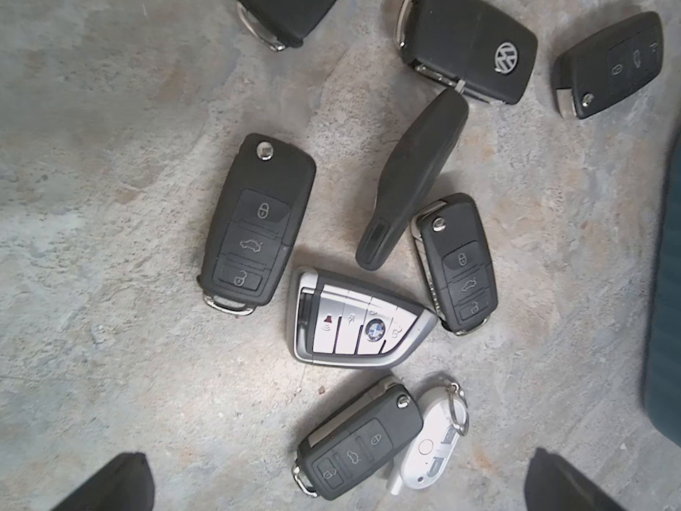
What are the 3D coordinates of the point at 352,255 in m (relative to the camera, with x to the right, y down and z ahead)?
(0.005, 0.000, 0.191)

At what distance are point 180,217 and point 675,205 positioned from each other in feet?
0.906

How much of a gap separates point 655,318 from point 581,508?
25.4 cm

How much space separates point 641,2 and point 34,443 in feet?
1.132

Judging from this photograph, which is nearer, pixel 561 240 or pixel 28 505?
pixel 28 505

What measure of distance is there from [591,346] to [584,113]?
0.143 metres

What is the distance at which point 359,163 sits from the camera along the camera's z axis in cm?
18.0

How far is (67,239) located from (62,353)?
43 mm

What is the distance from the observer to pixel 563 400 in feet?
0.877

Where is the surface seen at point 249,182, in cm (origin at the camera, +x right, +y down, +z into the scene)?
(-3.4, -2.6, 15.2)

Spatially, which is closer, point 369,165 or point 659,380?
point 369,165

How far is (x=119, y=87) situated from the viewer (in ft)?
0.470

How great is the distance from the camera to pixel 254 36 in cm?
15.3

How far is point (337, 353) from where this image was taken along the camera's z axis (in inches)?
7.38

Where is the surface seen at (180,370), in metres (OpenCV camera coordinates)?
(-0.069, 0.046, 0.177)

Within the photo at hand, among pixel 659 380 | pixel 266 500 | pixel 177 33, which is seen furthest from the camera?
pixel 659 380

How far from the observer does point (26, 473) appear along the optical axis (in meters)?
0.167

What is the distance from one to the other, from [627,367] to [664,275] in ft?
0.213

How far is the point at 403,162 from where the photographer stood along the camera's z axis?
0.529 feet

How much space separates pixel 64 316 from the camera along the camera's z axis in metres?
0.157

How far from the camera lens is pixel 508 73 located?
6.89 inches

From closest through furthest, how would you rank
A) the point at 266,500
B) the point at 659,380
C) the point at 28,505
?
the point at 28,505
the point at 266,500
the point at 659,380

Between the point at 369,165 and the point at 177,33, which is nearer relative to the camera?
the point at 177,33
